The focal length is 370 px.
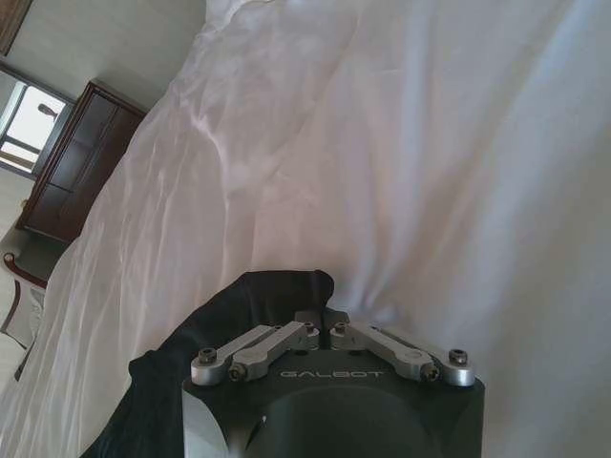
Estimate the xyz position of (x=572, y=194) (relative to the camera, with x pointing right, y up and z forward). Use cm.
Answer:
(10.1, 1.4, 13.8)

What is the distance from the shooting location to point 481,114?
180 millimetres

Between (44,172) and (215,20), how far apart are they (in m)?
2.090

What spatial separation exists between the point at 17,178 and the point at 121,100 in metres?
1.102

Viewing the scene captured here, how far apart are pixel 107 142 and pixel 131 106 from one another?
29.7 cm

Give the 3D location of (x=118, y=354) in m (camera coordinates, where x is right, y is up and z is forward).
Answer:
(-0.227, -0.153, 0.462)

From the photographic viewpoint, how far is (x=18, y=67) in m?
2.552

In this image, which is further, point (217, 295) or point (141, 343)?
point (141, 343)

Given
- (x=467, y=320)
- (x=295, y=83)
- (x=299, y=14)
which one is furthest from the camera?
(x=299, y=14)

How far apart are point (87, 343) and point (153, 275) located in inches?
8.75

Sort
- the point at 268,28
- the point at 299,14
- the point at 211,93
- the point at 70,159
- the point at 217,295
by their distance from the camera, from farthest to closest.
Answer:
the point at 70,159, the point at 211,93, the point at 268,28, the point at 299,14, the point at 217,295

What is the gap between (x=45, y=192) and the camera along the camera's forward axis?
2498 mm

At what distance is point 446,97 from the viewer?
0.660 feet

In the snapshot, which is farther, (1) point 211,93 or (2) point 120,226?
(2) point 120,226

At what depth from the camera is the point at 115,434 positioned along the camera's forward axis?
1.144 ft

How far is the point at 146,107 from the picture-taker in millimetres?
2956

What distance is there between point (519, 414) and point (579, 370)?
25mm

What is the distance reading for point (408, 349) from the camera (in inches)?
5.23

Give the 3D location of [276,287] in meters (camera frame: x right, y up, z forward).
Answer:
(-0.017, -0.038, 0.255)

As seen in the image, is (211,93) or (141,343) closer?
(141,343)

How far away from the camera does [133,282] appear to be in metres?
0.521

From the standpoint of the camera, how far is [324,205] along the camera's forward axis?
252mm

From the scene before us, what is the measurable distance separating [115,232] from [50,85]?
101.06 inches
